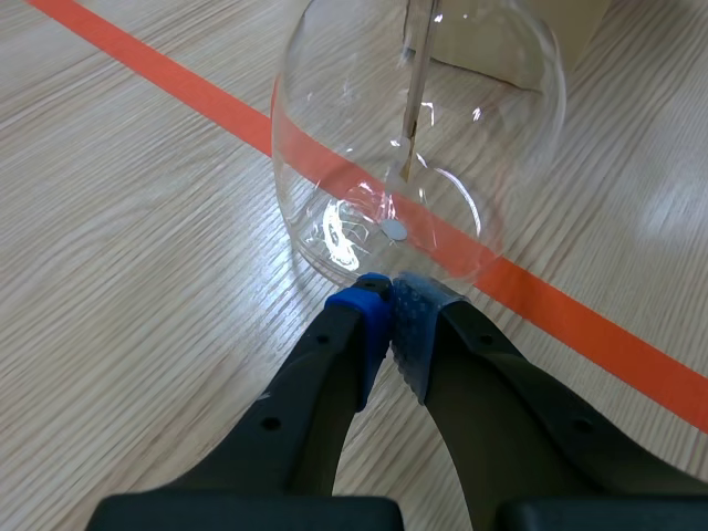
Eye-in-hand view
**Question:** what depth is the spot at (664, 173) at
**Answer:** Around 8.2 in.

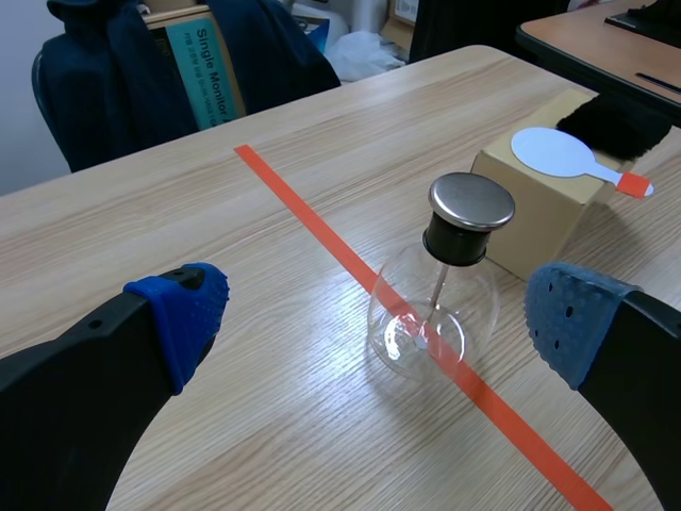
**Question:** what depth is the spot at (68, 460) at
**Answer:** Around 2.7 in.

